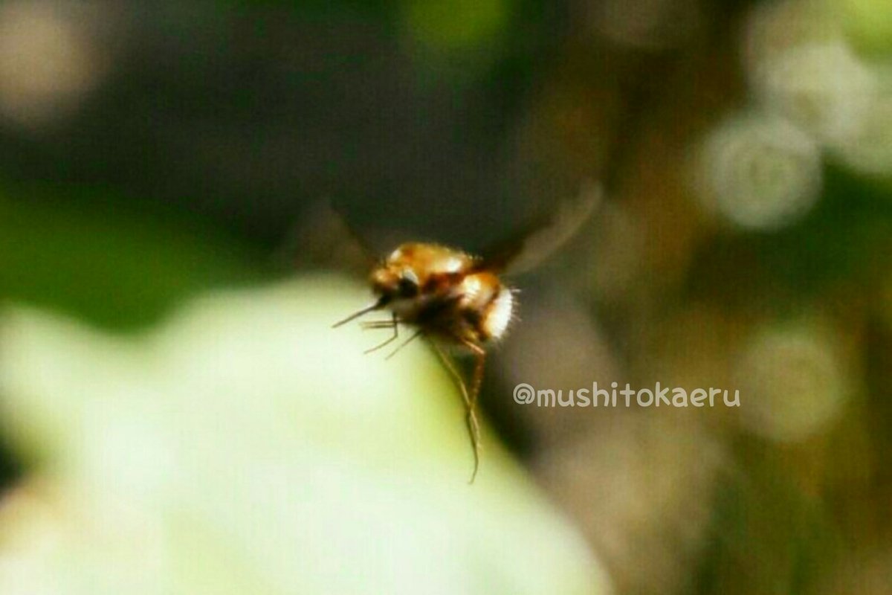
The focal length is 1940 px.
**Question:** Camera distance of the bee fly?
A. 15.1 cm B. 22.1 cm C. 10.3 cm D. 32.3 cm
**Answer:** C. 10.3 cm

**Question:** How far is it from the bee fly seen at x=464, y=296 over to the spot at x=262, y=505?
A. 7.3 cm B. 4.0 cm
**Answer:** B. 4.0 cm

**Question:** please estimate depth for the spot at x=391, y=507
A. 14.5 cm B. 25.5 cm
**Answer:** A. 14.5 cm

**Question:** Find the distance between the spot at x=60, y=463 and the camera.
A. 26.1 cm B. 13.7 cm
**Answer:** B. 13.7 cm

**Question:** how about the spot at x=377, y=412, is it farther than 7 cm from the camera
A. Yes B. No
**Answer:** A. Yes

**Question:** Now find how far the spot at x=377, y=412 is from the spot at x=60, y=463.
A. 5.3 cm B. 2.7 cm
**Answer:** B. 2.7 cm

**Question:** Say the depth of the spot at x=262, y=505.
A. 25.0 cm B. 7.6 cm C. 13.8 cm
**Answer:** C. 13.8 cm

